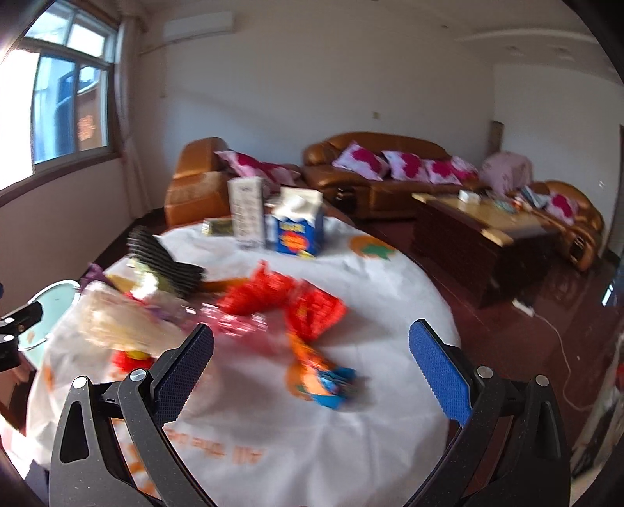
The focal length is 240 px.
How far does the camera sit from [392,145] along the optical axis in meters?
2.53

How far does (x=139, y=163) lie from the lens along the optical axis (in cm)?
204.7

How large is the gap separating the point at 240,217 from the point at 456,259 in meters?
1.33

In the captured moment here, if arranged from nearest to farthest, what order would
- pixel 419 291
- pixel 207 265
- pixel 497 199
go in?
pixel 419 291, pixel 207 265, pixel 497 199

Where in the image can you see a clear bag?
[117, 324]

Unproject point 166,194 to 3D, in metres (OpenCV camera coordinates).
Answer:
(-1.667, -0.726, 2.403)

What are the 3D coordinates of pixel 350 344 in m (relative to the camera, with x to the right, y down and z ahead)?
(0.044, 0.094, 0.240)

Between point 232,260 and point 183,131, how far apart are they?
258.6 centimetres

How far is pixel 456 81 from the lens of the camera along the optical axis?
8.046 ft

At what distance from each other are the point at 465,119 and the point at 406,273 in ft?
13.23

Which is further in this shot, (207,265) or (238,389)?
(207,265)

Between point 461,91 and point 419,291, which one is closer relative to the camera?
point 419,291

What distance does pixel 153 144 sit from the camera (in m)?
2.10

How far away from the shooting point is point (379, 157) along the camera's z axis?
2.35m

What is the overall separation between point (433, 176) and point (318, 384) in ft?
9.06

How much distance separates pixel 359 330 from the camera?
0.26 m

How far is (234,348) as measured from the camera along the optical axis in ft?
0.78

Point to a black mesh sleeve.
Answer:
(164, 257)

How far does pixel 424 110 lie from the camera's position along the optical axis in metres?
2.64
